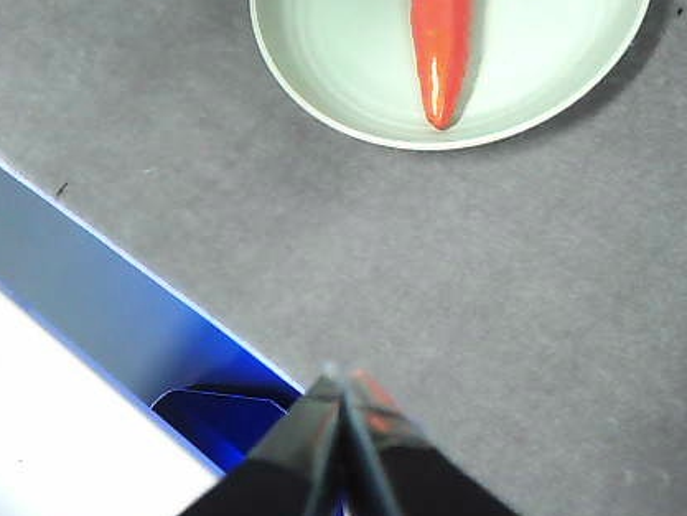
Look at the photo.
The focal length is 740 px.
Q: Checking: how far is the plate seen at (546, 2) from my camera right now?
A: The depth is 37.1 cm.
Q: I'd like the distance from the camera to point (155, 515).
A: The depth is 37.9 cm.
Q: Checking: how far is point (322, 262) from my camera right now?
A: Maybe 36.0 cm.
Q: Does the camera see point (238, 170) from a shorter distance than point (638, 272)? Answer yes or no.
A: no
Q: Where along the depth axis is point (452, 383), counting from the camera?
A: The depth is 33.1 cm.
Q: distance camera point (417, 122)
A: Somewhere near 36.8 cm.
